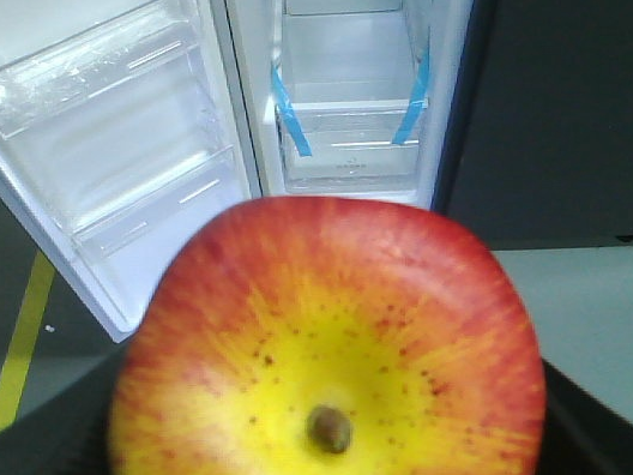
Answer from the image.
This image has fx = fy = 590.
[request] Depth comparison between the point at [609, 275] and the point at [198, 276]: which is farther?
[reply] the point at [609, 275]
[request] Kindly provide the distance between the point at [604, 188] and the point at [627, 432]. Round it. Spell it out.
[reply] one hundred twenty-one centimetres
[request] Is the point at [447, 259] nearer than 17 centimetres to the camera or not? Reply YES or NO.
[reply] YES
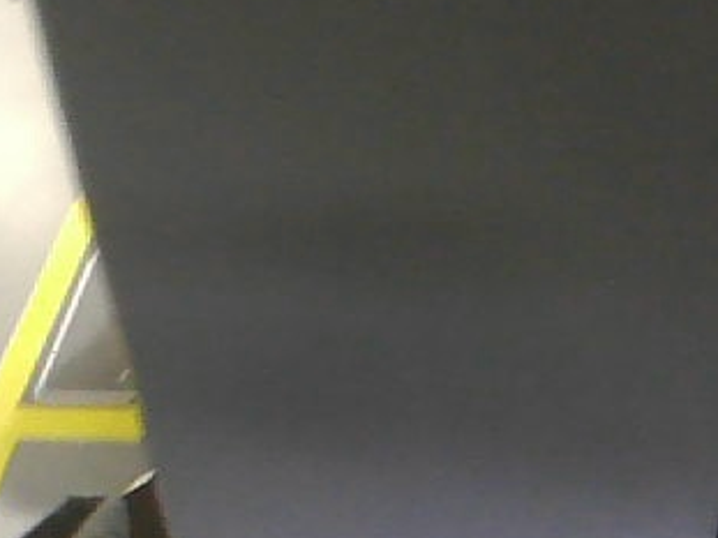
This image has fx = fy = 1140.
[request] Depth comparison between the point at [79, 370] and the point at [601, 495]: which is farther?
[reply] the point at [79, 370]
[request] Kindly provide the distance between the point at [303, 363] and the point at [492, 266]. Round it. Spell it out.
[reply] twelve centimetres
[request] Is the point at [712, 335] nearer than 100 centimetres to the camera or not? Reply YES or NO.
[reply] YES
